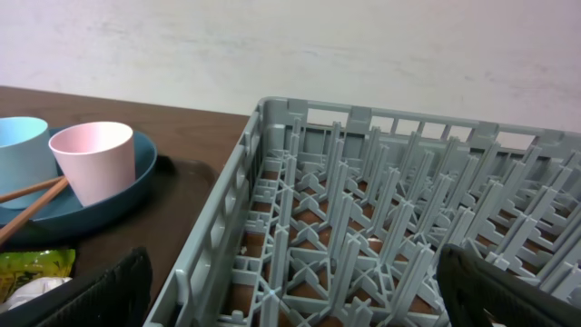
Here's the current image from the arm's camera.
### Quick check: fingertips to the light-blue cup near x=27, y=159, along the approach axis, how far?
19.4 cm

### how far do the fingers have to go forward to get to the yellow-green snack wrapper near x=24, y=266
11.9 cm

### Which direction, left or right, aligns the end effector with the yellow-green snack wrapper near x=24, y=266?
Left

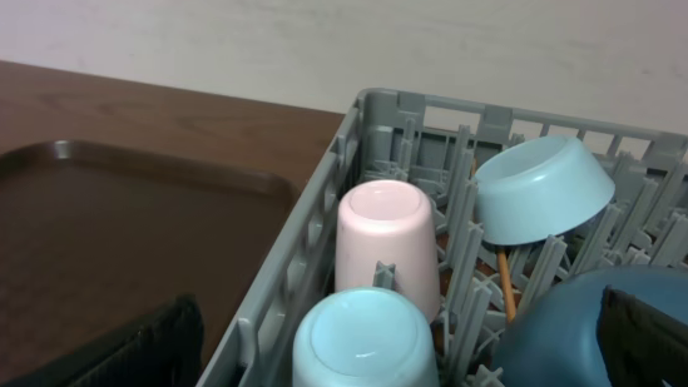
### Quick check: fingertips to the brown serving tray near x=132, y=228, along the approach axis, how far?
22.7 cm

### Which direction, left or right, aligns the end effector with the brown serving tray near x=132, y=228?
Left

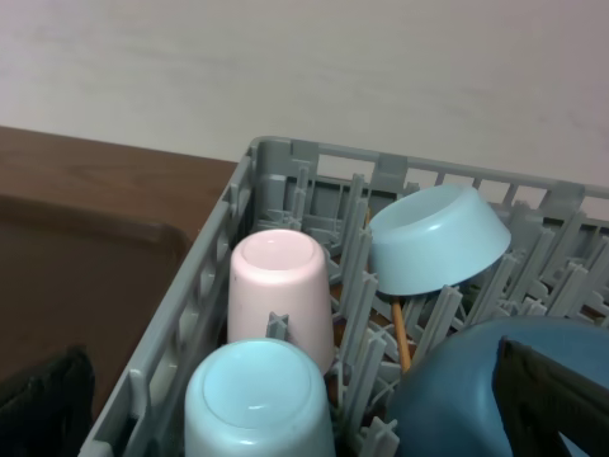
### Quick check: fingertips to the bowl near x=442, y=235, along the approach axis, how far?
19.6 cm

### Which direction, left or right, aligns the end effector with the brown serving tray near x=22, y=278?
Left

